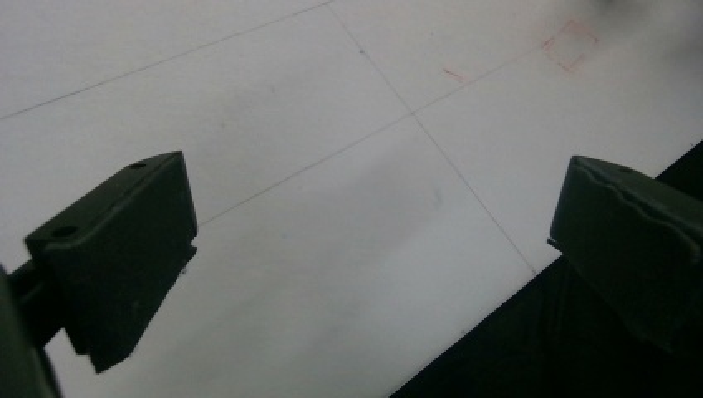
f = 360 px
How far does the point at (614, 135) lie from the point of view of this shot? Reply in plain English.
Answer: 223 mm.
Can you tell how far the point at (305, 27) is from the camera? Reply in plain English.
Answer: About 216 mm.
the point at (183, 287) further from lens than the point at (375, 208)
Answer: Nope
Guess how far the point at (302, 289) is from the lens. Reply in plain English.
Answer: Close to 161 mm.
